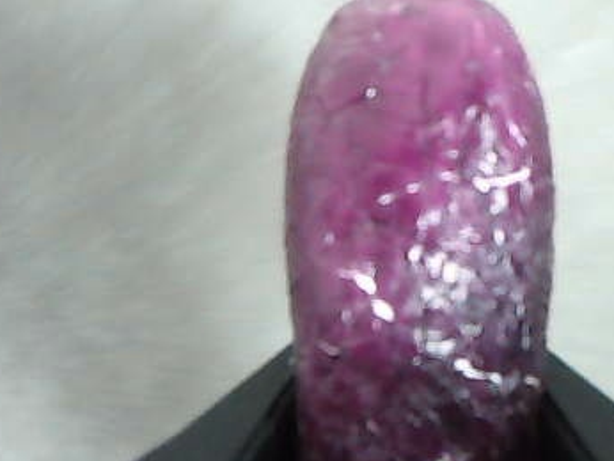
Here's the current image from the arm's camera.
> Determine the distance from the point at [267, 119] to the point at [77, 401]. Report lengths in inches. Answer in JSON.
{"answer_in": 4.8}
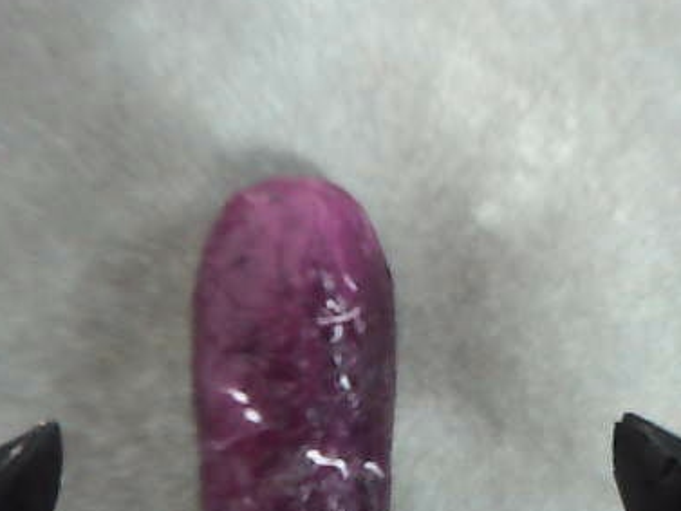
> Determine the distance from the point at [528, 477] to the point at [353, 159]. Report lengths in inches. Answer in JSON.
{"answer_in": 3.2}
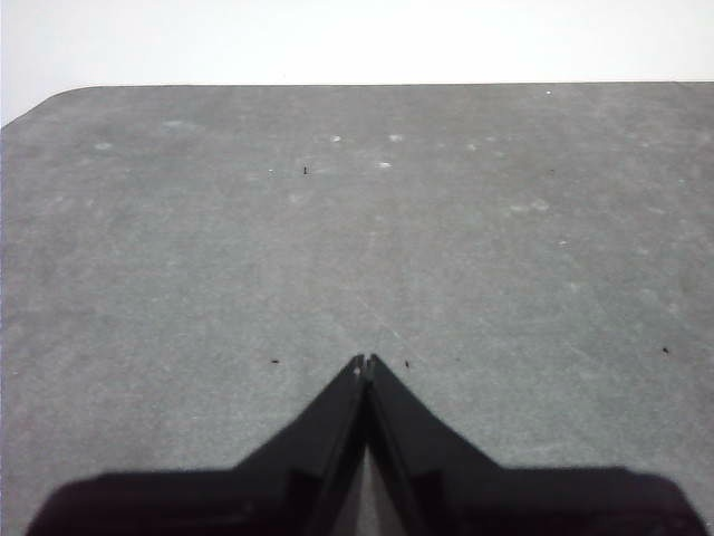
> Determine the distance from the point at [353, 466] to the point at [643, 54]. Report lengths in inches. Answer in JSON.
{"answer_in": 30.6}
